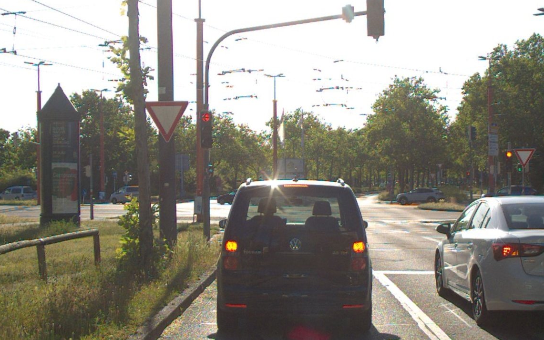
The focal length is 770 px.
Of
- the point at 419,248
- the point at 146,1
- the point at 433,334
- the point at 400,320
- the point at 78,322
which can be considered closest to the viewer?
the point at 78,322

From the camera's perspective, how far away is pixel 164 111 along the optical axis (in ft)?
47.7

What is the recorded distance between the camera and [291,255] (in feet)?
26.2

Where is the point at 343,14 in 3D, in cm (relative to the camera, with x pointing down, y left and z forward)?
(-331, -160, 1724)

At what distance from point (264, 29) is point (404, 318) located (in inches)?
389

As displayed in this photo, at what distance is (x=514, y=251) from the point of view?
8.22 meters

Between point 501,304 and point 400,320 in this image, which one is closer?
point 501,304

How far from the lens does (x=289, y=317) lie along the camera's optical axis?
30.0ft

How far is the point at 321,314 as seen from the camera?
815 centimetres

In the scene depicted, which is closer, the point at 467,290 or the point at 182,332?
the point at 182,332

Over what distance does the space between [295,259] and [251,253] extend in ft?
1.54

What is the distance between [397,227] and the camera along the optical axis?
33.7 m

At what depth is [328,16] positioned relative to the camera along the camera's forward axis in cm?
1746

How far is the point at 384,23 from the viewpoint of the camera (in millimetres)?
16839

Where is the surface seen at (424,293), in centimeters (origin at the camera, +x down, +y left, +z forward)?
(180, -232, 1164)

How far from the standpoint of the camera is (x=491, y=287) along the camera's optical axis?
27.8 feet

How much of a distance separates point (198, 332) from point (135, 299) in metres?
0.98

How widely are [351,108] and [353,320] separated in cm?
3054

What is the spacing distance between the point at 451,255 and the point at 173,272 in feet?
14.8

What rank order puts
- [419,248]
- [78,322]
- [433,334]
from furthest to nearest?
[419,248] → [433,334] → [78,322]

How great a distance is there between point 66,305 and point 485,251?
471cm

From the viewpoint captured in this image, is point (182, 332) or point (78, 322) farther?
point (182, 332)

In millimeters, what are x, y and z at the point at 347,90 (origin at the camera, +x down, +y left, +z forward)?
(-3580, -3592, 36454)
